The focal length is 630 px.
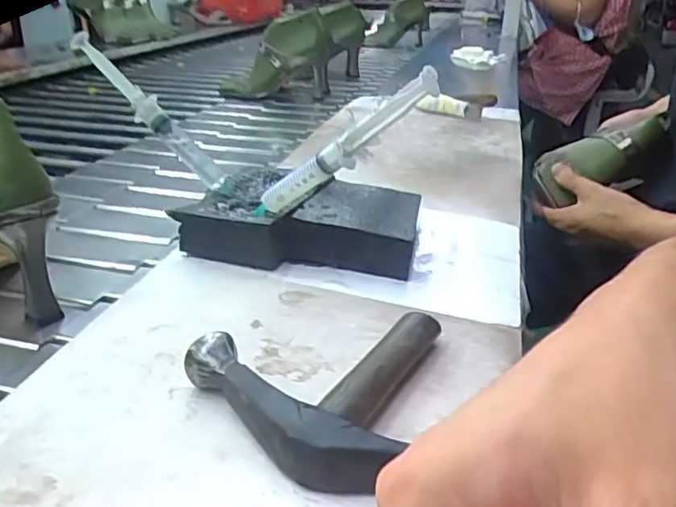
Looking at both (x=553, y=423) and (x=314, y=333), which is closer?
(x=553, y=423)

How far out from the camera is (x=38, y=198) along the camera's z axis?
1.430ft

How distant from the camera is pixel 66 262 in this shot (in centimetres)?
57.2

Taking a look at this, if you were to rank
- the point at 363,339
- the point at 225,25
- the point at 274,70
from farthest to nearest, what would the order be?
the point at 225,25
the point at 274,70
the point at 363,339

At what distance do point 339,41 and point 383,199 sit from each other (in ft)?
3.504

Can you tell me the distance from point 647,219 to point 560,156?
15.7cm

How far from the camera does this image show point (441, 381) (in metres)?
0.331

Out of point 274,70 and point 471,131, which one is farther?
point 274,70

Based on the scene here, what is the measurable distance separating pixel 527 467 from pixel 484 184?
0.495 meters

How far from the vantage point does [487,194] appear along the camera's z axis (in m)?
0.594

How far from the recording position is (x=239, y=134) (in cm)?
100.3

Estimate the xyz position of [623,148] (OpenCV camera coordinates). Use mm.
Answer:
(358, -131, 791)

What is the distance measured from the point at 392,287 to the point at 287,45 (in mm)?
1016

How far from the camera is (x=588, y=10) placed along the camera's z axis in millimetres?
2046

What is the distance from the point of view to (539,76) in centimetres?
216.7

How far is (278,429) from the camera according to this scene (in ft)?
0.869

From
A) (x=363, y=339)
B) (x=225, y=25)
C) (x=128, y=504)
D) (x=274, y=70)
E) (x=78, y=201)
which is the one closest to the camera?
(x=128, y=504)

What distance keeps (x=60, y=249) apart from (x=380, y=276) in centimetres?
35.0

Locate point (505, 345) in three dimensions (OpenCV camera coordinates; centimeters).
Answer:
(9.7, 5.3, 36.6)

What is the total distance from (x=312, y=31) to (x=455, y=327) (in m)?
0.957

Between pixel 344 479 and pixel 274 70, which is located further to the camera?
pixel 274 70

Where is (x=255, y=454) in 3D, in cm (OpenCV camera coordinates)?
(-3.7, 9.0, 28.1)

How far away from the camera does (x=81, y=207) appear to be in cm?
70.6
